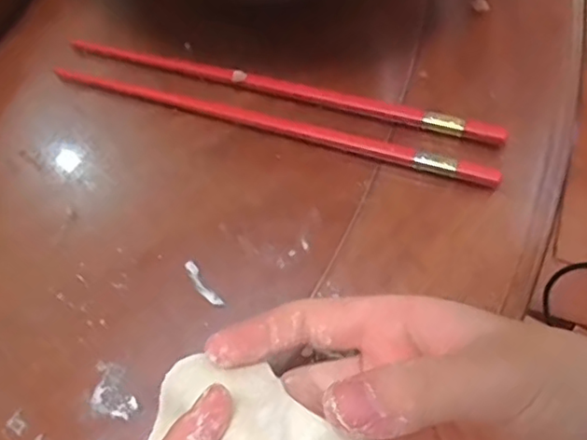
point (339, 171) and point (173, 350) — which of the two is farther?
point (339, 171)

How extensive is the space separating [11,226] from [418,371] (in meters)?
0.21

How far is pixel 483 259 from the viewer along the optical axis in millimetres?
278

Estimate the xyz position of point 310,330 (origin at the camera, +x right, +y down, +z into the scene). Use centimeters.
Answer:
(0.6, 3.9, 21.8)

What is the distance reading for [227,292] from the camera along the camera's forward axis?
271mm

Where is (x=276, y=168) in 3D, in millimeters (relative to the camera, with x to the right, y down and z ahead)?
(-8, -25, 296)

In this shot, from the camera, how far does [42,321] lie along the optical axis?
0.27 m

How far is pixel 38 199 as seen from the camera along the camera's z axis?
11.72 inches

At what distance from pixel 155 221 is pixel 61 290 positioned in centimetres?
5.1

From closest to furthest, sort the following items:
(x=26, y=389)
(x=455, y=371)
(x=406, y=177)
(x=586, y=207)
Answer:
(x=455, y=371) < (x=26, y=389) < (x=406, y=177) < (x=586, y=207)

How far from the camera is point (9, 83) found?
32.9cm

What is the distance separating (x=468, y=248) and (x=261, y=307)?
0.320 ft

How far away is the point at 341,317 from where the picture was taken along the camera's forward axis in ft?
0.71

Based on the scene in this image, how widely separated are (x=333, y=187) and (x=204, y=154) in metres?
0.07

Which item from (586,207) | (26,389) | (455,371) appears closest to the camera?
(455,371)

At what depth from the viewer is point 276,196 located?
11.42 inches

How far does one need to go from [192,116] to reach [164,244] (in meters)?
0.07

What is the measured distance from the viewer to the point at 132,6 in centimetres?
33.7

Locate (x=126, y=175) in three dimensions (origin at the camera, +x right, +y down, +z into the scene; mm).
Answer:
(-81, -21, 299)

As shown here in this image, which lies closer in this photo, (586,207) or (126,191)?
(126,191)

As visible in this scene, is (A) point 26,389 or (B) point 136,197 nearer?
(A) point 26,389

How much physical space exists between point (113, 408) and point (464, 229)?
171mm

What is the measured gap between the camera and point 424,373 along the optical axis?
0.16 metres
